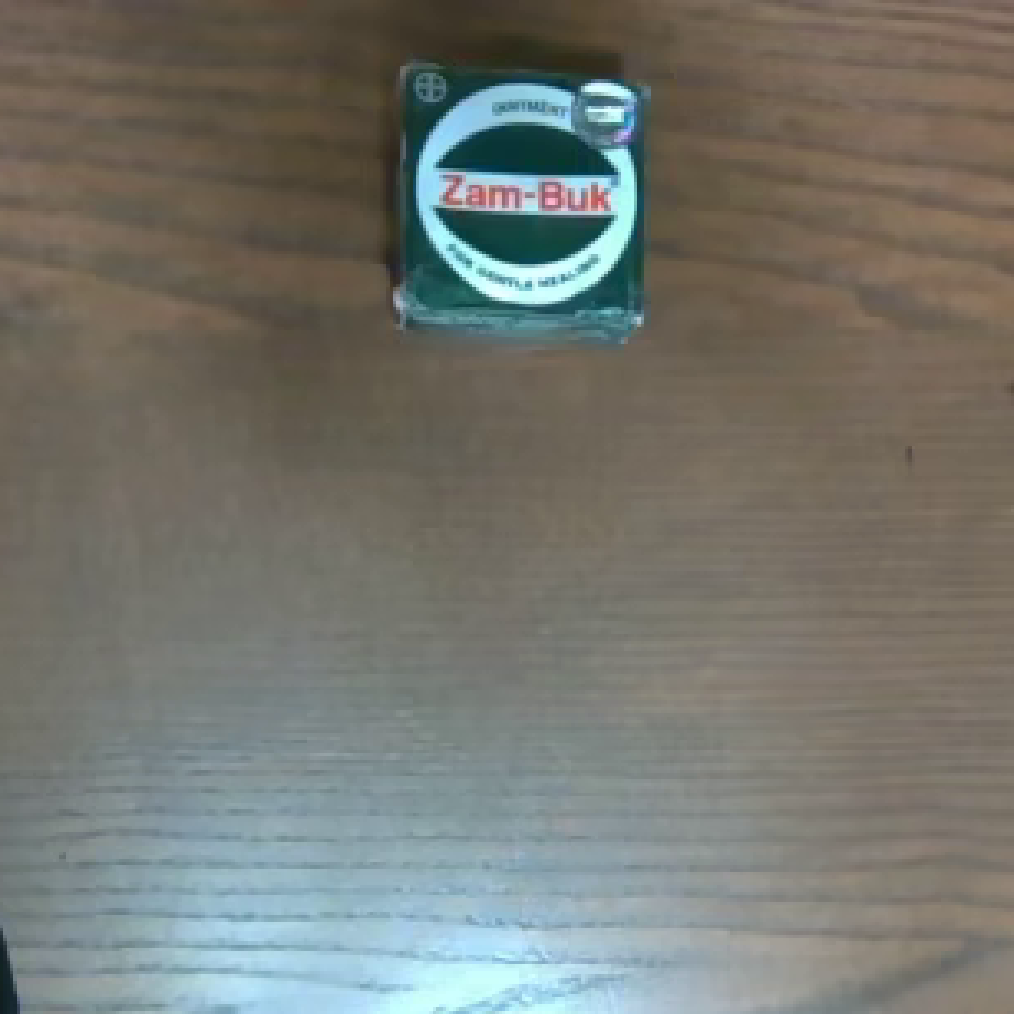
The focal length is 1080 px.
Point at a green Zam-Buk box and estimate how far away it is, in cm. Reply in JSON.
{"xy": [523, 143], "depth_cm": 26.9}
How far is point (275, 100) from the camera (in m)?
0.285
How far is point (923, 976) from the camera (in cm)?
31.5
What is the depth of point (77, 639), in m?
0.283
